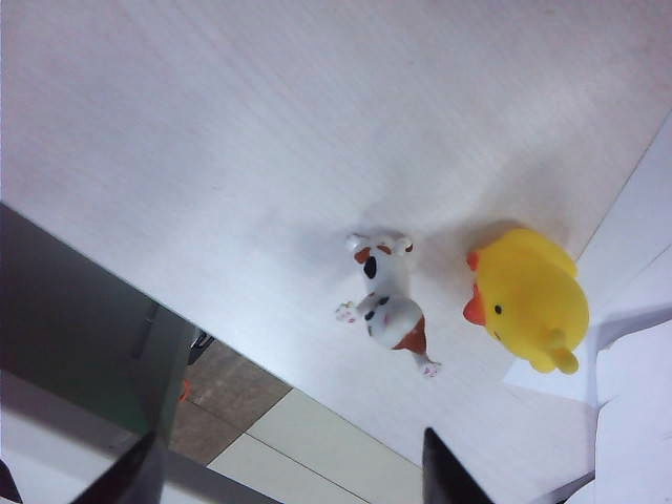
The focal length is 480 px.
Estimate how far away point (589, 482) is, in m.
0.275
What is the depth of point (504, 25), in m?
0.163
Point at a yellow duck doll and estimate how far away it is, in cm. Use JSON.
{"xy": [530, 305], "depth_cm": 16.3}
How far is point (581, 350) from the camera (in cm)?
23.1
